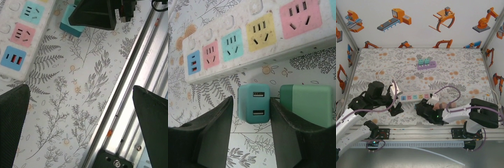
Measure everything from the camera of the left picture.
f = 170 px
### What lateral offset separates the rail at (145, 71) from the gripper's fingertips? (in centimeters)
13.0 to the right

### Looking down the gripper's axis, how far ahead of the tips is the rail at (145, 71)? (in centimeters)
12.9

